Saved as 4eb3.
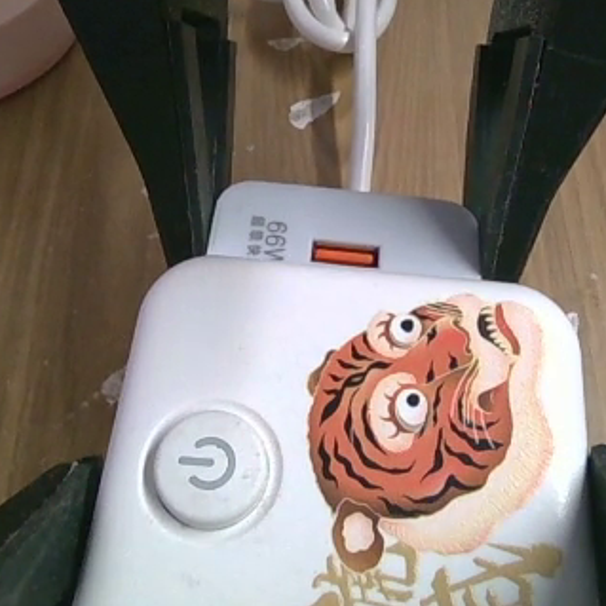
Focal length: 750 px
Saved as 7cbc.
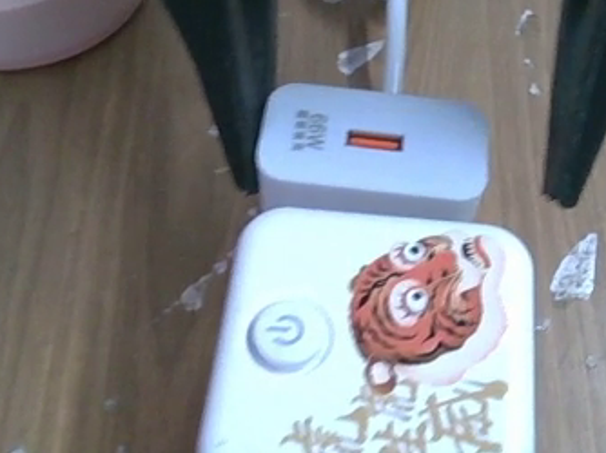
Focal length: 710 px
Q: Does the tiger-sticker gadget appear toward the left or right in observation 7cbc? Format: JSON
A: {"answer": "right"}
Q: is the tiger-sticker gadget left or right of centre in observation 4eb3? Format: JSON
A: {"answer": "right"}
